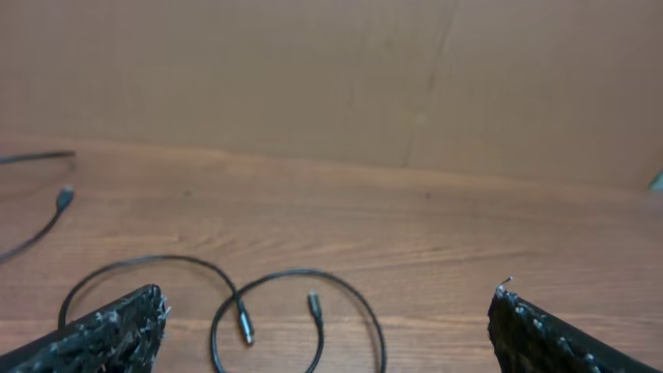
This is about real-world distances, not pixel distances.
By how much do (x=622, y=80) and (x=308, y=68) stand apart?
0.654 metres

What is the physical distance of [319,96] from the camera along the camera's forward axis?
2.041ft

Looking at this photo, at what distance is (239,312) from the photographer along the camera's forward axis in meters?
0.338

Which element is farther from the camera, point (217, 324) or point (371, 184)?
point (371, 184)

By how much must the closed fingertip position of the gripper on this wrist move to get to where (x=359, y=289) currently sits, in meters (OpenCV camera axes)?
(0.034, 0.090, 0.312)

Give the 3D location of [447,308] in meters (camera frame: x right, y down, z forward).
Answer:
(0.138, 0.147, 0.406)

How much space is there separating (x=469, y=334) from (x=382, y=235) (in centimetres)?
17.6

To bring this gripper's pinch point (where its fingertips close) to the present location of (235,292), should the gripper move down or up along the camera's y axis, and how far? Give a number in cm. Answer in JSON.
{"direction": "down", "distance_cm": 7.9}

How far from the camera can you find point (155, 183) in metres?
0.514

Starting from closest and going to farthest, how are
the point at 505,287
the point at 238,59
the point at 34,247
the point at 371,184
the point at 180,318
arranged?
the point at 180,318 → the point at 34,247 → the point at 505,287 → the point at 238,59 → the point at 371,184

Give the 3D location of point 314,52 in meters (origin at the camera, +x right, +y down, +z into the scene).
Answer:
(-0.032, -0.233, 0.581)

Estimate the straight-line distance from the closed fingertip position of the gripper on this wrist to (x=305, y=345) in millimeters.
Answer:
269

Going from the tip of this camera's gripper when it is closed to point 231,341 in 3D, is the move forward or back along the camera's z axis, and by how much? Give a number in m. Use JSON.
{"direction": "forward", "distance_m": 0.227}

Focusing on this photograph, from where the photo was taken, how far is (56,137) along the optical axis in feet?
1.891

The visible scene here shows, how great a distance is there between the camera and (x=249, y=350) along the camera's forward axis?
1.045ft

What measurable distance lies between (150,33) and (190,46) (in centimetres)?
6.0

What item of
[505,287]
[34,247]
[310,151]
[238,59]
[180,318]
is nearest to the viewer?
[180,318]

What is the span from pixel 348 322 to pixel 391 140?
419 millimetres

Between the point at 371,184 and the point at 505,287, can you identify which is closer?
the point at 505,287

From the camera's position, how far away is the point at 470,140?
717 mm

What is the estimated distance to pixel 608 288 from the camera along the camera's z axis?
1.613 feet

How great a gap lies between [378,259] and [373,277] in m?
0.035

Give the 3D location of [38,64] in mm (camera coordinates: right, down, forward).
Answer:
(-468, -195, 530)

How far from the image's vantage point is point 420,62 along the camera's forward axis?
0.617m

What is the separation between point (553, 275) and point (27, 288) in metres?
0.654

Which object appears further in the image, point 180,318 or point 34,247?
point 34,247

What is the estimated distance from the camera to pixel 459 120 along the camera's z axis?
2.259 feet
